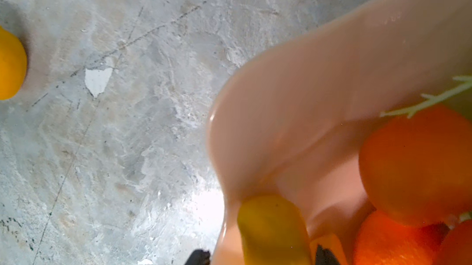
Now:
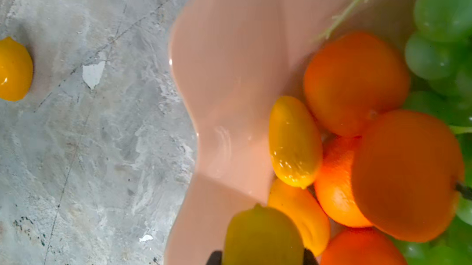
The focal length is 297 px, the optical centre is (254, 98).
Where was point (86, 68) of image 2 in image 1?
[89, 73]
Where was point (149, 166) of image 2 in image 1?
[155, 190]
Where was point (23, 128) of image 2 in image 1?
[13, 126]
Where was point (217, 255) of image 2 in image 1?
on the gripper
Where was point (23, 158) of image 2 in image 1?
[13, 158]
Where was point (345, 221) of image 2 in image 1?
out of view
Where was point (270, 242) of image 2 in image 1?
moved
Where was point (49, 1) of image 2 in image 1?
out of view
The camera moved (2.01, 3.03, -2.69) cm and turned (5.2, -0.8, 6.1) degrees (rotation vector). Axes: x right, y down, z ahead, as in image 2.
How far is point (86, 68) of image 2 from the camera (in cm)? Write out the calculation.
Same point in image 1: (89, 73)
Lens distortion: small
Without the rotation = (89, 73) rotated by (-5.2, 0.8, -6.1) degrees = (94, 117)
Disparity in y = 117 − 68 = 49 px
Pixels from centre = 117 − 98 = 19 px
Depth = (focal length × move down − pixels from centre × move ahead) / disparity = (297 × 3.03 − 19 × (-2.69)) / 49 = (899.91 − (-51.11)) / 49 = 951.02 / 49 = 19.4 cm
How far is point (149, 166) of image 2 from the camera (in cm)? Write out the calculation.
Same point in image 1: (155, 190)
Lens distortion: small, but non-square pixels can throw off triangulation
Depth ≈ 19.8 cm
